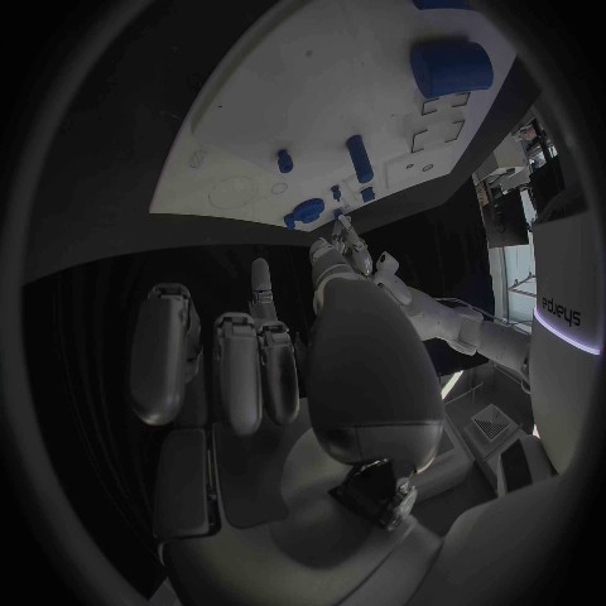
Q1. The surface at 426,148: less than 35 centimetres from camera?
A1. Yes.

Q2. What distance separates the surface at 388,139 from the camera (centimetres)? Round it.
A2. 15 centimetres.

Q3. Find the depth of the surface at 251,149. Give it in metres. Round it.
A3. 0.11 metres.

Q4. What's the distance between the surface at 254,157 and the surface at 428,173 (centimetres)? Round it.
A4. 33 centimetres.

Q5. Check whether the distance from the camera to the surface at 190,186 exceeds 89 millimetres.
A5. Yes.

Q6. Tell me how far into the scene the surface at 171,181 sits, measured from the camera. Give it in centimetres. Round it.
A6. 12 centimetres.

